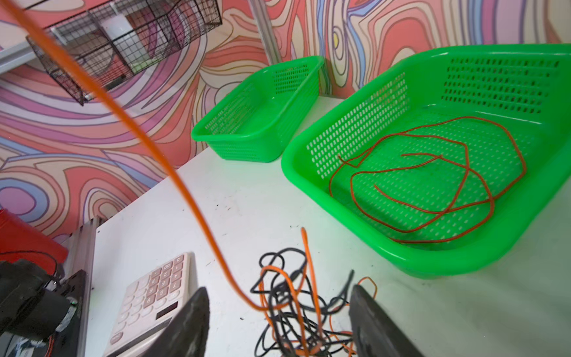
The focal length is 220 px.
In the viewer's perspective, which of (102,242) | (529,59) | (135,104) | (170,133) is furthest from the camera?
(170,133)

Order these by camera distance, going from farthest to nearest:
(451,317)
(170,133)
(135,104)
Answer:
(170,133) > (135,104) > (451,317)

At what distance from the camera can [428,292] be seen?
247 mm

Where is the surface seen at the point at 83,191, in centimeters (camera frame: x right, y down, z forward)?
(-56.3, 3.4, 59.1)

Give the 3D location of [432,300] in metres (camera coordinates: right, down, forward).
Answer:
(0.156, 0.120, 0.241)

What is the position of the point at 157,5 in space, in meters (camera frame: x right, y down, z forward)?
(-0.323, -0.408, 0.531)

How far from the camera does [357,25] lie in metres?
0.508

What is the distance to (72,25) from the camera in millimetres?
451

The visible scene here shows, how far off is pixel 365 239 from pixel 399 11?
447mm

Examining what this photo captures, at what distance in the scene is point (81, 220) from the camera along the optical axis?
0.612 meters

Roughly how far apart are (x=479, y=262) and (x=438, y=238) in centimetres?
12.0

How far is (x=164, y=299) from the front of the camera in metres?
0.323

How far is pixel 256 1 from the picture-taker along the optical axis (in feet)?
2.189

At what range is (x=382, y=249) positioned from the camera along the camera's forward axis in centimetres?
19.4

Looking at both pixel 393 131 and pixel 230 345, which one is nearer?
pixel 230 345

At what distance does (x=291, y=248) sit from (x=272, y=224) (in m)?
0.060

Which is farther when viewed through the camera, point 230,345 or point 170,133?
point 170,133

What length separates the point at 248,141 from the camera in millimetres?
447

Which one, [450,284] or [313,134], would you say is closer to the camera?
[450,284]

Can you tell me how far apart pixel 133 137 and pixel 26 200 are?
279mm

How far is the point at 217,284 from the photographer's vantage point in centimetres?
33.8

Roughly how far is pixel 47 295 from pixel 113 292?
0.296 ft

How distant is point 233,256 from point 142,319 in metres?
0.144
